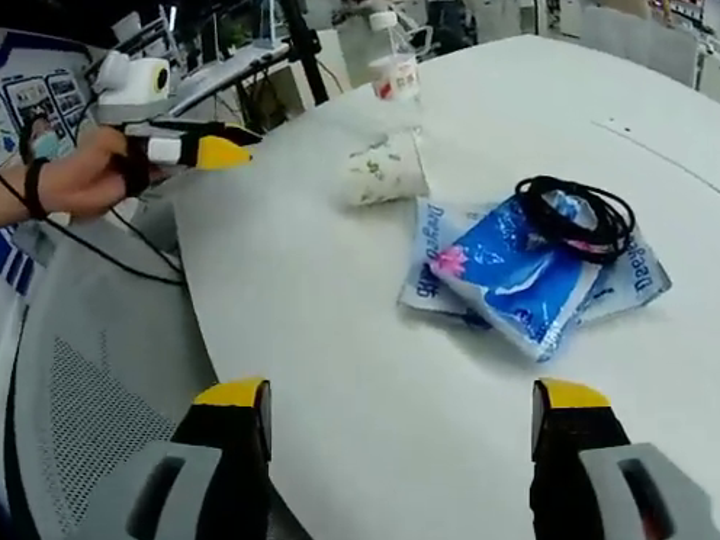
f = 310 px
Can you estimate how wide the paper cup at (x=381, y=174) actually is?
7.3cm

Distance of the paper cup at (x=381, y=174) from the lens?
27.5cm

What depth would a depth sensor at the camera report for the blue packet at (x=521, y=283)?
18.6cm

